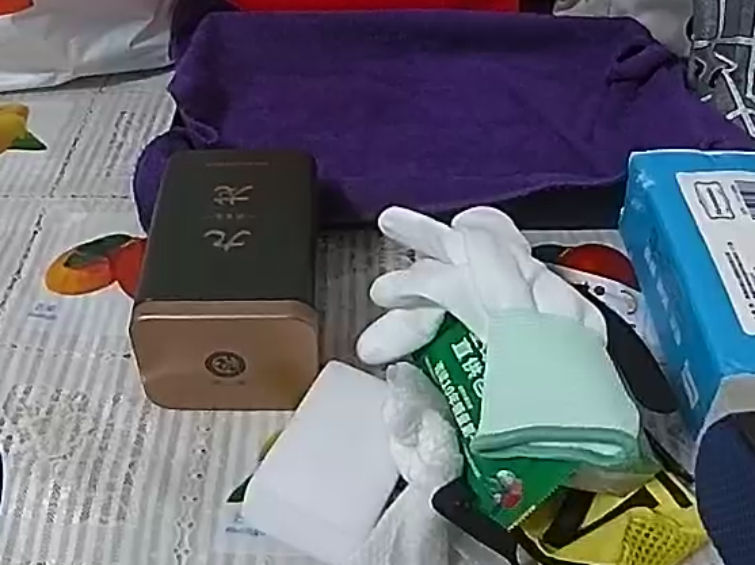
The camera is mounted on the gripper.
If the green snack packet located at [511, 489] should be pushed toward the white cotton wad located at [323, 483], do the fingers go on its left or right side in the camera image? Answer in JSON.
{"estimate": "right"}
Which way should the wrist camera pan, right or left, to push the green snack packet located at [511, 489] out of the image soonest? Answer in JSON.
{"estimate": "left"}
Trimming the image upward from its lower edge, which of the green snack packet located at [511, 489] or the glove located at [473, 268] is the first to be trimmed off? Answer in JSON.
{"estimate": "the green snack packet"}
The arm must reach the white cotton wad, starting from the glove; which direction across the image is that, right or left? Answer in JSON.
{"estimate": "left"}
